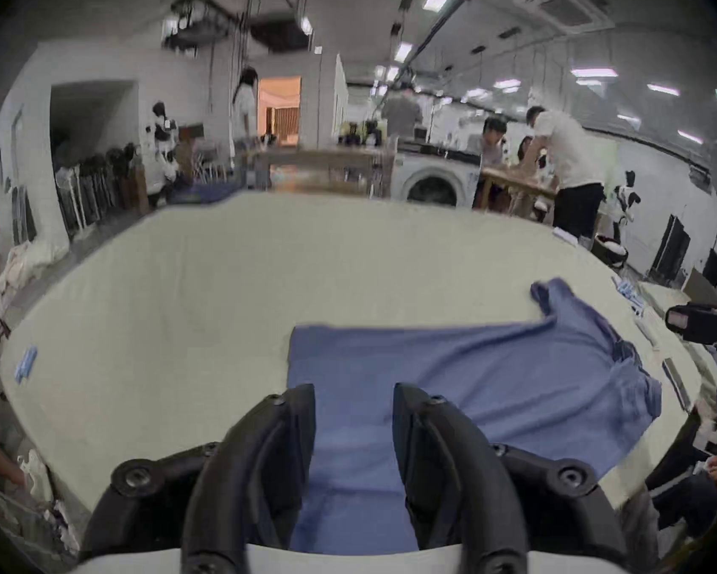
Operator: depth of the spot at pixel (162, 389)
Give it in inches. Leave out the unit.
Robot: 8.4
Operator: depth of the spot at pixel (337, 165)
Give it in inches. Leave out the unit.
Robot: 56.7
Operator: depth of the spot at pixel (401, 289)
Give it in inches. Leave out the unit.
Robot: 17.0
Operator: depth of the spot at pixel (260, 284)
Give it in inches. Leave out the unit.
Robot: 15.9
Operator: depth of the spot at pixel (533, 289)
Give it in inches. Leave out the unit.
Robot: 17.8
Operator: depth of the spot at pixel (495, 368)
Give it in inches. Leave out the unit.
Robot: 11.5
